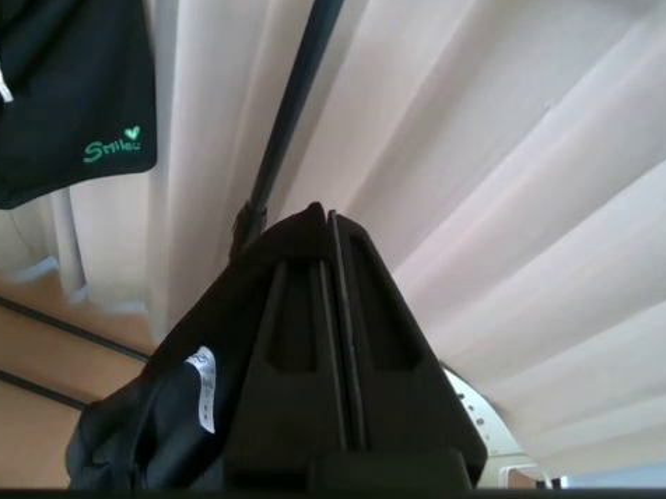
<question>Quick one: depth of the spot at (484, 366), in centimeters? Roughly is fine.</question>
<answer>around 103 centimeters</answer>
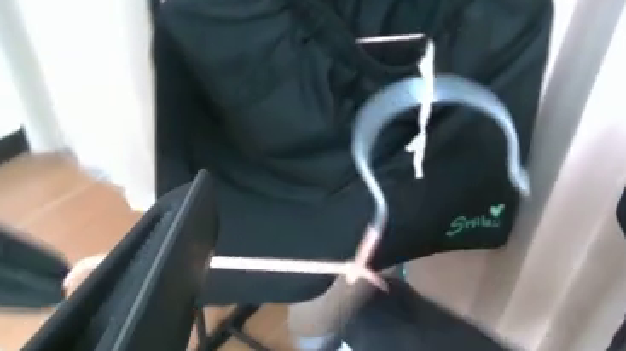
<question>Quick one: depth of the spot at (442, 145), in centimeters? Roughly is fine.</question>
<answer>around 70 centimeters</answer>
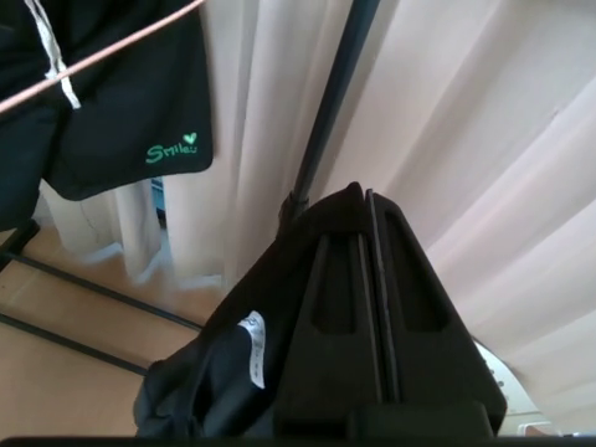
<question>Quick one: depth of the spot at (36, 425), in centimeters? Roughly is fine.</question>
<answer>around 105 centimeters</answer>
